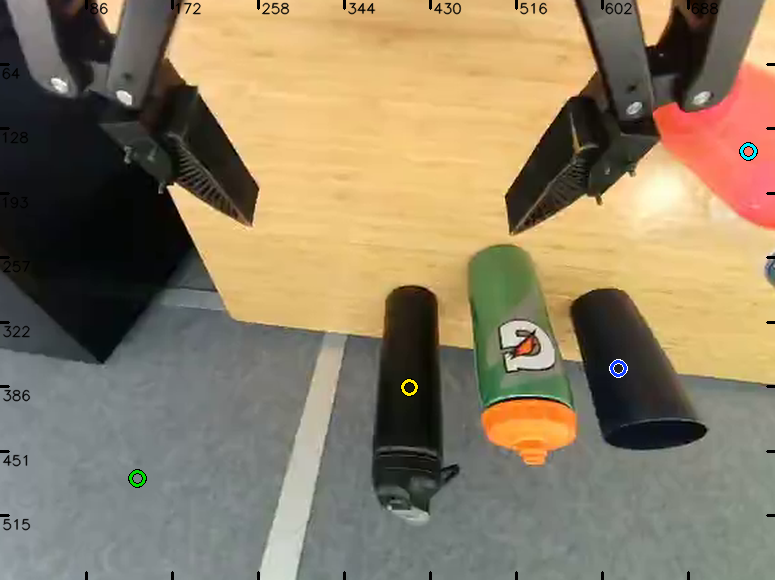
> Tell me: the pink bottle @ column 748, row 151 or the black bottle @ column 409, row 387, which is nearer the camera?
The pink bottle
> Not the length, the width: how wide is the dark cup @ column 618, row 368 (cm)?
8.4 cm
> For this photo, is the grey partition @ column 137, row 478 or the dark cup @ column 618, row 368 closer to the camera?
The dark cup
